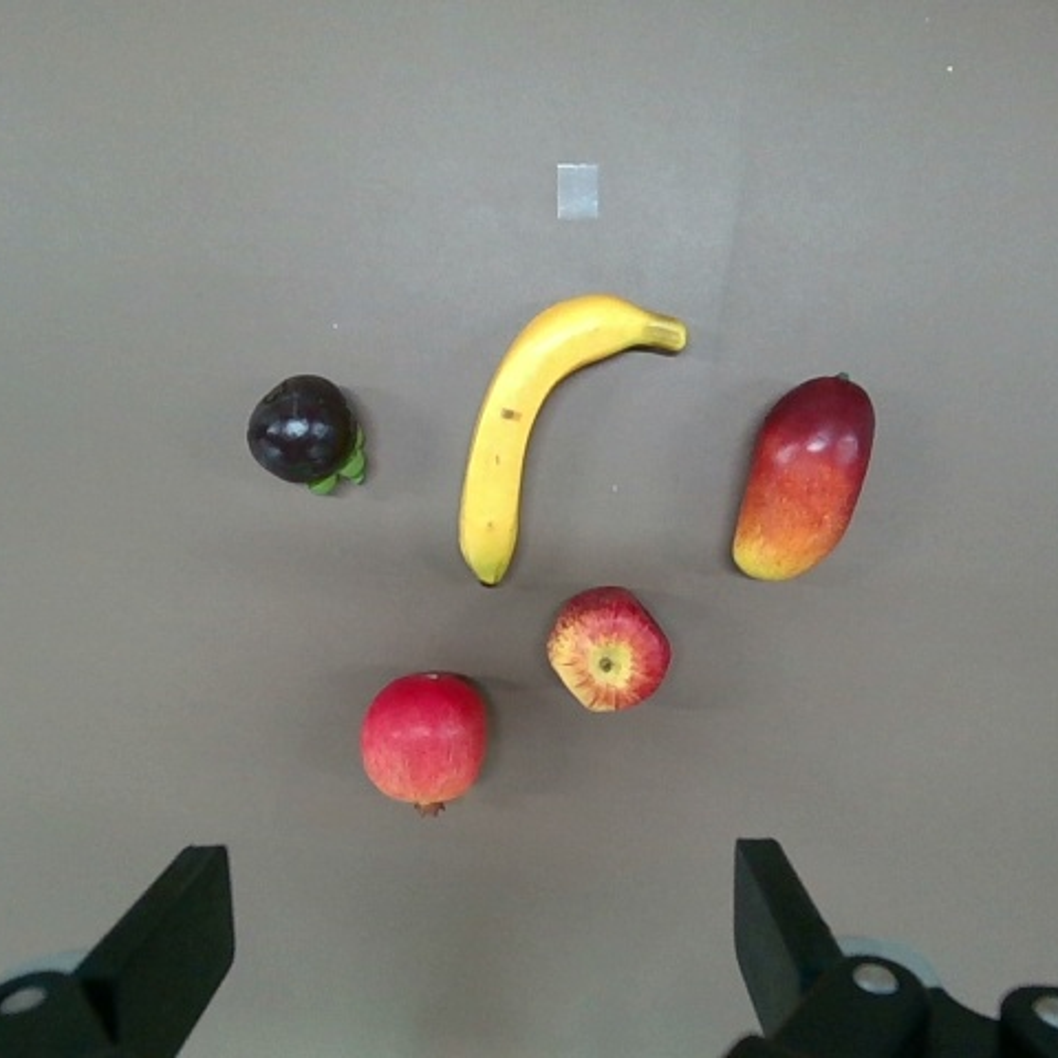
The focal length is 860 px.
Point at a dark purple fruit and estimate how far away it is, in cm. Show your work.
Position in the image: (305, 430)
Endpoints: (265, 470), (341, 393)
Size in pixels = sqrt((341 - 265)^2 + (470 - 393)^2) = 108 px
True size: about 6.1 cm
Depth = focal length * true size / size in pixels = 860 * 6.1 / 108 = 48.6 cm
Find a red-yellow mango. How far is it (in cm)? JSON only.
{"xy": [801, 474], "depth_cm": 45.9}
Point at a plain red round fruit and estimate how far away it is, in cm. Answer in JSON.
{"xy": [426, 739], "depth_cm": 49.2}
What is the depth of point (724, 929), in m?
0.575
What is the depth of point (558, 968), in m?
0.588
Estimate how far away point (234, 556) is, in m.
0.543
